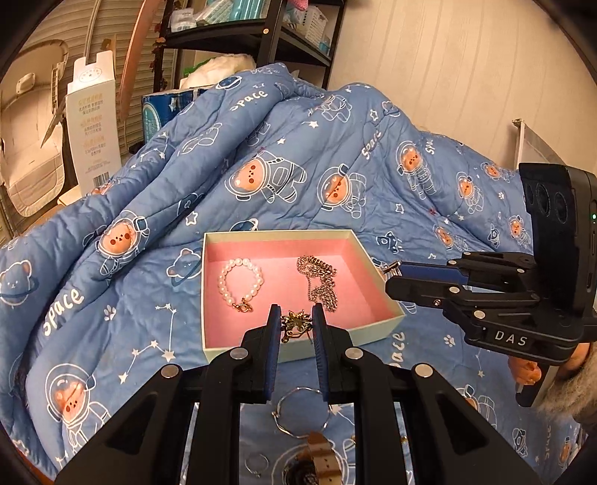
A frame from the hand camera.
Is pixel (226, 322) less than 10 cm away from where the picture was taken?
no

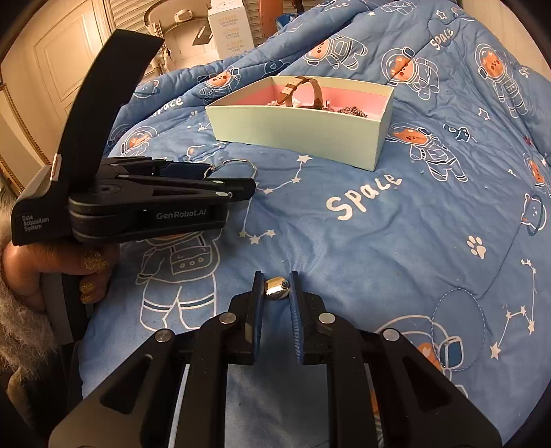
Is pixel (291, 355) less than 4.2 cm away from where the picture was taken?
no

